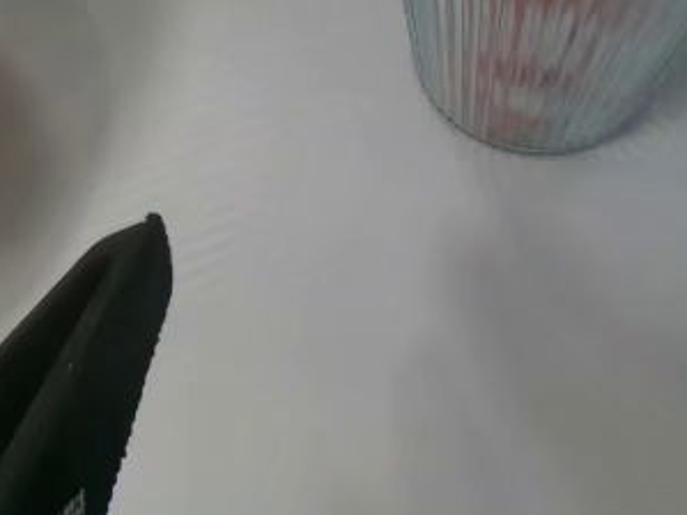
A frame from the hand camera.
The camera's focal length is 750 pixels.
1. Please report the distance between the lens and the surface at (619, 451). [m] Answer in a sentence.
That's 0.185 meters.
2. Please report the distance between the lens and the surface at (543, 373). [m] Answer in a sentence.
That's 0.192 meters.
3. Please report the distance between the lens and the surface at (573, 120). [m] Answer in a sentence.
That's 0.181 meters.
4. Please report the distance between the lens and the surface at (403, 123). [m] Answer in a sentence.
That's 0.214 meters.
5. Please report the distance between the lens and the surface at (504, 44). [m] Answer in a sentence.
That's 0.149 meters.
